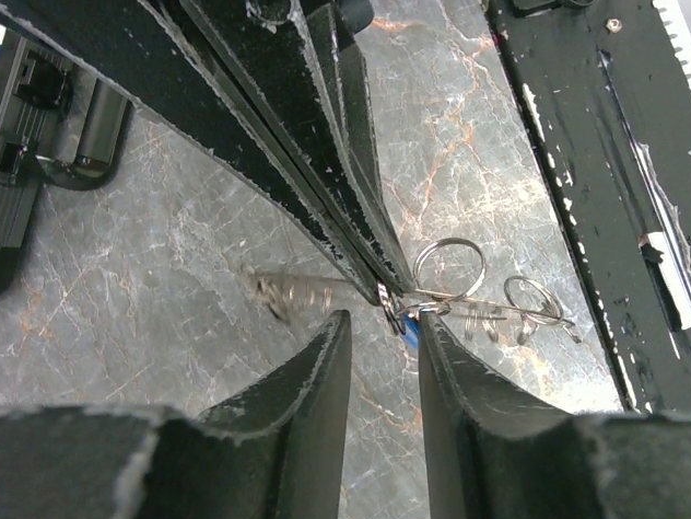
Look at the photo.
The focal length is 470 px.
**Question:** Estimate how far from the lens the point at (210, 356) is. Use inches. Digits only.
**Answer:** 13.9

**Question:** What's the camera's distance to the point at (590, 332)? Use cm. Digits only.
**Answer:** 31.2

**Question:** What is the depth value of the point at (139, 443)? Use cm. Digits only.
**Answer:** 3.4

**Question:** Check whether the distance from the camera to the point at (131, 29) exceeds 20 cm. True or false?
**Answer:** False

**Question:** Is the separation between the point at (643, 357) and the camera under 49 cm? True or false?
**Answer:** True

